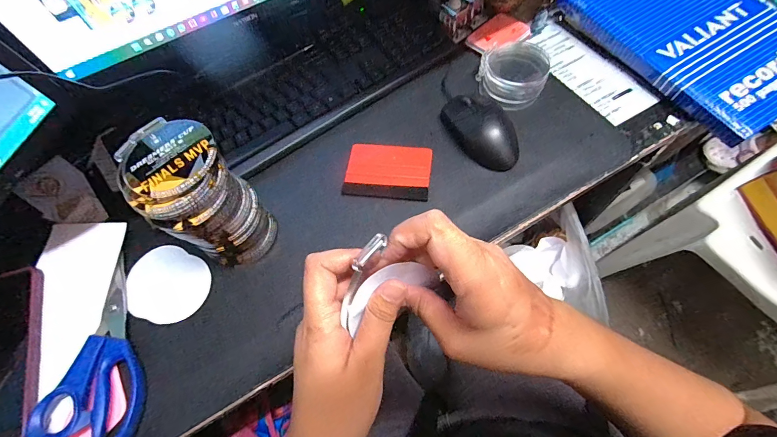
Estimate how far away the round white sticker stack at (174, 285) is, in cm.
37.7
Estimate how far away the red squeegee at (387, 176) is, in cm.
41.6
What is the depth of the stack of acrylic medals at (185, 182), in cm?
34.4
